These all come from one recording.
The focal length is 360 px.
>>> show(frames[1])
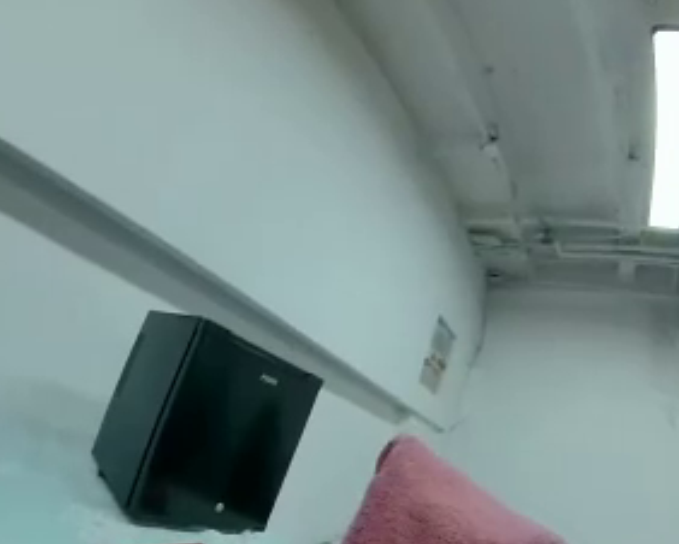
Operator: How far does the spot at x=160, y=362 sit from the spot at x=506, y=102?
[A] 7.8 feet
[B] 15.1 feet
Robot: [A] 7.8 feet
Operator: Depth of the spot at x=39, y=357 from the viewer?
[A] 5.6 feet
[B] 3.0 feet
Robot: [B] 3.0 feet
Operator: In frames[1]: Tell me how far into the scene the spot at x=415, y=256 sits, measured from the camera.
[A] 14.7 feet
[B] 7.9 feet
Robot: [B] 7.9 feet
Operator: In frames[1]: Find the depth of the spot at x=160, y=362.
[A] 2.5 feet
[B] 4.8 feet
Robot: [A] 2.5 feet
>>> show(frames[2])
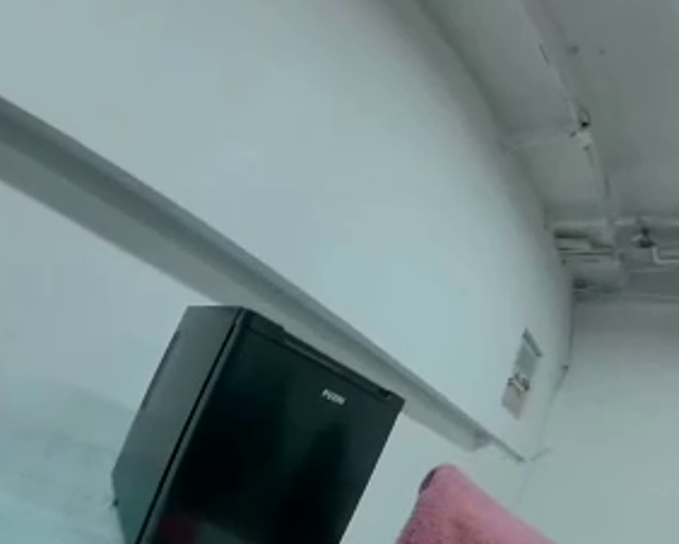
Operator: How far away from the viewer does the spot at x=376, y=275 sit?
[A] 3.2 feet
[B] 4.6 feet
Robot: [B] 4.6 feet
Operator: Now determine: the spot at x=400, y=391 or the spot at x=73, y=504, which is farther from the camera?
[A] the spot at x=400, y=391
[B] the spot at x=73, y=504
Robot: [A] the spot at x=400, y=391
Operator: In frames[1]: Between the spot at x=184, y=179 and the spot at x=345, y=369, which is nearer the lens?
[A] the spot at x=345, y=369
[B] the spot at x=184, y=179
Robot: [B] the spot at x=184, y=179
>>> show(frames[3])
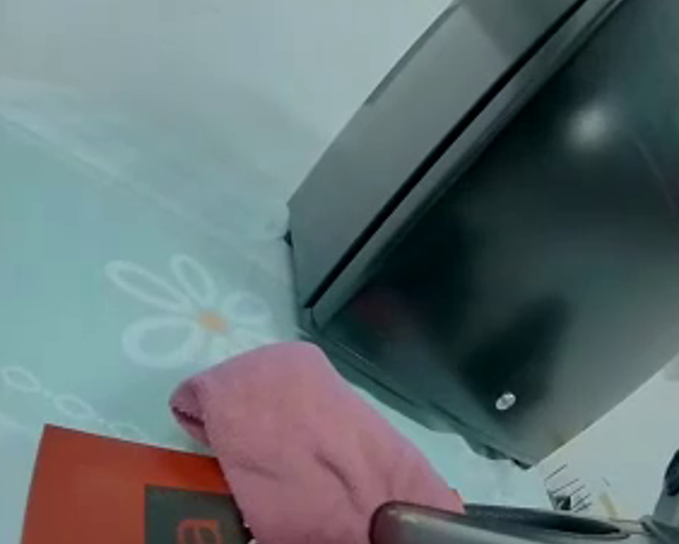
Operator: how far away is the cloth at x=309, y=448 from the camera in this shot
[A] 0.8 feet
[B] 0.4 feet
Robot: [B] 0.4 feet
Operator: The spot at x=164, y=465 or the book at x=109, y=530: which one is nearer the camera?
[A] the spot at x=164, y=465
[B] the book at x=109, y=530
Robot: [B] the book at x=109, y=530
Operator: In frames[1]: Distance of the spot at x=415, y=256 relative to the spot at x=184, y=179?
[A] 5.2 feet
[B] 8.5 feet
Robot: [A] 5.2 feet
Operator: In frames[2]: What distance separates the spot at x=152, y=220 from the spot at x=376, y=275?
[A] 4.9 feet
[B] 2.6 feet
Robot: [B] 2.6 feet
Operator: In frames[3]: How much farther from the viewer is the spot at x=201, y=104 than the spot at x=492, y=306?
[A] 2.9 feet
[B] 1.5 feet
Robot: [B] 1.5 feet
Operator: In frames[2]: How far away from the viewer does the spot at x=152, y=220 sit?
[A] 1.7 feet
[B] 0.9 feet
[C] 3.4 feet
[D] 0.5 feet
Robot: [C] 3.4 feet
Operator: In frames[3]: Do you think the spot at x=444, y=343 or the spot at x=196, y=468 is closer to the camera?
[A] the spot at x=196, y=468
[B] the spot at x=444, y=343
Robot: [A] the spot at x=196, y=468
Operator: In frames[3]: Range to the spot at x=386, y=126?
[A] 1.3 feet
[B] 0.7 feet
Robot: [A] 1.3 feet
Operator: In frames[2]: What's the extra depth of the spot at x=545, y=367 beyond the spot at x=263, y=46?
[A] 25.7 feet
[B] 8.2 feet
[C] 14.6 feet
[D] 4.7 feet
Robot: [D] 4.7 feet
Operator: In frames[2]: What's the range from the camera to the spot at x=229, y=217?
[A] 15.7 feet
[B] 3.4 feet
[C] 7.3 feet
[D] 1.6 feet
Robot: [B] 3.4 feet
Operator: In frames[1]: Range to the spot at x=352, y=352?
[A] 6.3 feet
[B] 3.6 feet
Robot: [A] 6.3 feet
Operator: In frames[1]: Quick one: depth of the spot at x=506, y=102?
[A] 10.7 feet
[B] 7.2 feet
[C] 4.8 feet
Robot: [B] 7.2 feet
